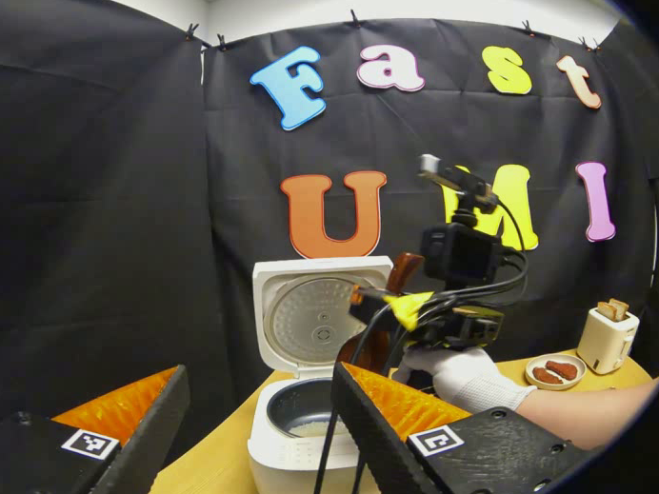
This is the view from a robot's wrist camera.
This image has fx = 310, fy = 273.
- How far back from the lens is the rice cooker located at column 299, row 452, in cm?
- Roughly 31.6 cm.
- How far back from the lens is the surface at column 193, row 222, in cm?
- Roughly 82.9 cm.
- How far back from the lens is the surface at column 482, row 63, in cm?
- Roughly 75.1 cm.
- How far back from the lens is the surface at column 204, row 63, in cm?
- Roughly 86.9 cm.
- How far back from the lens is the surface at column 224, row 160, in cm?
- Roughly 89.4 cm.
